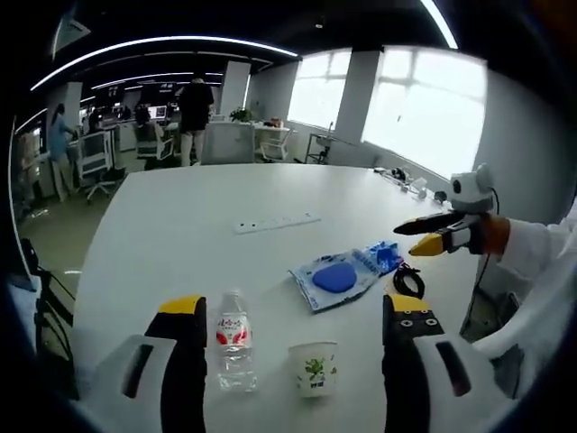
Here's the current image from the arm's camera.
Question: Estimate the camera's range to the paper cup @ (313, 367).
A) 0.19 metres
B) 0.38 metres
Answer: A) 0.19 metres

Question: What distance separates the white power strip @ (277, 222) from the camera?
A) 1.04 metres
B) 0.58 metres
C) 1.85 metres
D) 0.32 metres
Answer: B) 0.58 metres

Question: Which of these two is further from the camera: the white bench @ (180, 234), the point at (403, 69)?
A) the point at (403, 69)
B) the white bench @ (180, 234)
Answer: A) the point at (403, 69)

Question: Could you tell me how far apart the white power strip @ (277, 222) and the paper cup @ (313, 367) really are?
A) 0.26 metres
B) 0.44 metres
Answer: B) 0.44 metres

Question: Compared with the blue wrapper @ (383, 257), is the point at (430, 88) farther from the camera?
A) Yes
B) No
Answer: A) Yes

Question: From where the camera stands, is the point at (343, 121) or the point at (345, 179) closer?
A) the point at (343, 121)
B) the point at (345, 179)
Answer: B) the point at (345, 179)

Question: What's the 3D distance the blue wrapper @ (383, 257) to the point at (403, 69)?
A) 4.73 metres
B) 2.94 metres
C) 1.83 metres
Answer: B) 2.94 metres

